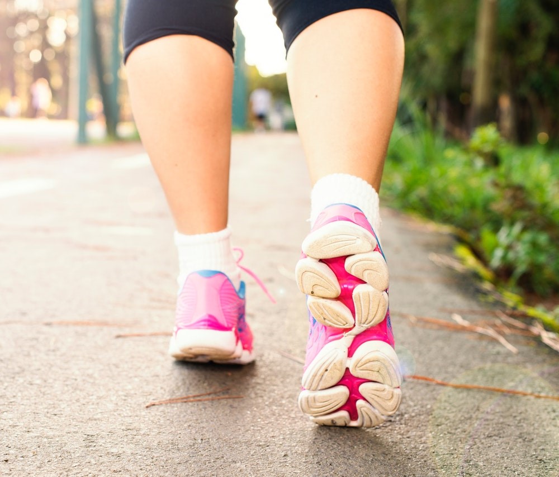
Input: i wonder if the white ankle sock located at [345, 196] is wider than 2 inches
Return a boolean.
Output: true
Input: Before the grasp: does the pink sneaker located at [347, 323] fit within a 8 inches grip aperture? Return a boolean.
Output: true
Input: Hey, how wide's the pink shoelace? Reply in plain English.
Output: Somewhere near 0.3 inches.
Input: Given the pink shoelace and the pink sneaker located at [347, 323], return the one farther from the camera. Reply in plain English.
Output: It would be the pink shoelace.
